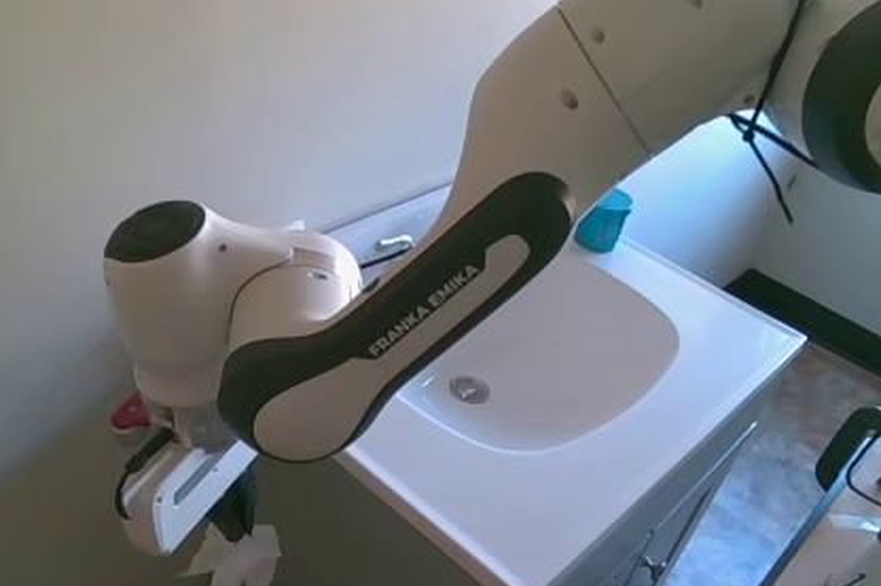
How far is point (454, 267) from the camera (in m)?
0.482
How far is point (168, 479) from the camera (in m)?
0.640
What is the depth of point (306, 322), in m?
0.530
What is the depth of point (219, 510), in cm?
75.5
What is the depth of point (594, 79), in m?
0.465
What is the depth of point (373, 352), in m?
0.505
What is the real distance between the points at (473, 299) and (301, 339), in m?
0.109
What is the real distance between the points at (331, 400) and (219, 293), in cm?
12.3
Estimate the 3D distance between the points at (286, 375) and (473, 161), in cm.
16.8
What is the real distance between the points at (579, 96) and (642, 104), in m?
0.037
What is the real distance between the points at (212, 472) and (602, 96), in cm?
42.0
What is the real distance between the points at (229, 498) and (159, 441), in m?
0.124
